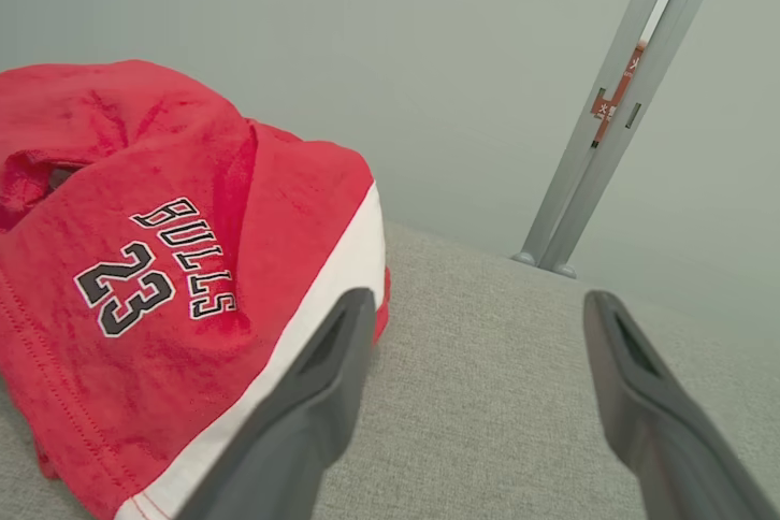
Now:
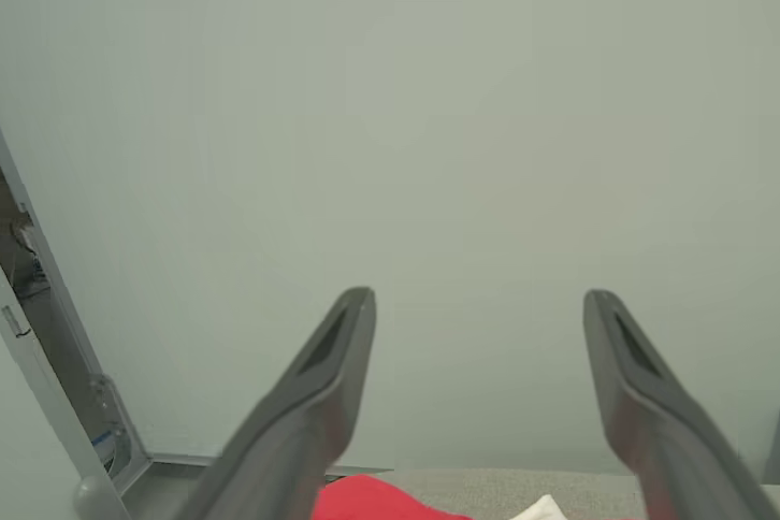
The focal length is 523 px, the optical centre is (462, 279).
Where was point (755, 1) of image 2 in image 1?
out of view
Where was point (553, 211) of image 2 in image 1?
[379, 27]
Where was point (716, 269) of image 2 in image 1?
[490, 124]
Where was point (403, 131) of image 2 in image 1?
out of view
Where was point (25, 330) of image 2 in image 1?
out of view
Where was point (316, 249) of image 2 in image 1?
out of view
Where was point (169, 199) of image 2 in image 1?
out of view
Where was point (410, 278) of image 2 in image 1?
[236, 48]
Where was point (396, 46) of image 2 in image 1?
out of view
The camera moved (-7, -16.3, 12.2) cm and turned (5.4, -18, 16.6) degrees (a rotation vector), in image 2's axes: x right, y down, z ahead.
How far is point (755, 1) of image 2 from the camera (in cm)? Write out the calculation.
In image 1: out of view, so can't triangulate
Depth by eye ≈ 44.1 cm
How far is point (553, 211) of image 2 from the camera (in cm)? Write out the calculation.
In image 1: (379, 27)
Lens distortion: small
Without the rotation = (379, 27) rotated by (-5.4, 18, -16.6) degrees = (484, 98)
Parallax in y = 98 - 211 = -113 px
Pixels from centre = 98 - 279 = -181 px
Depth = (focal length · move down - pixels from centre · move ahead) / parallax = (523 · (-16.3) - (-181) · 12.2) / (-113) = (-8524.9 - (-2208.2)) / (-113) = -6316.7 / (-113) = 55.9 cm
